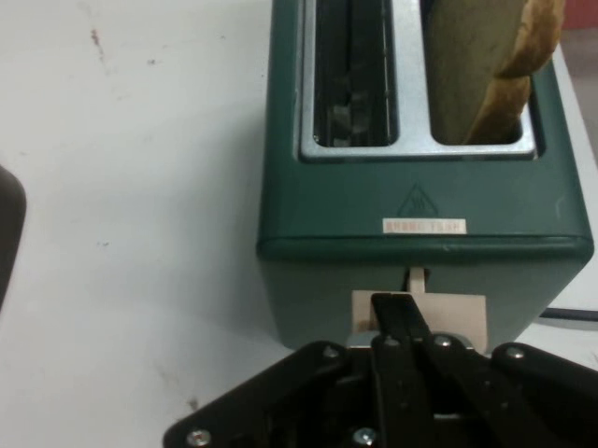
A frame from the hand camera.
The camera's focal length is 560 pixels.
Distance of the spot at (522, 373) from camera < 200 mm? Yes.
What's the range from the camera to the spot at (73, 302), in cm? I'd say 37.9 cm.
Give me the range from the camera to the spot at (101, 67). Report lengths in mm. Depth: 474 mm.
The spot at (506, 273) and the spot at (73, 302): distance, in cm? Somewhere around 28.3 cm.
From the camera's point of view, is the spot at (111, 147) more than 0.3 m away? Yes.
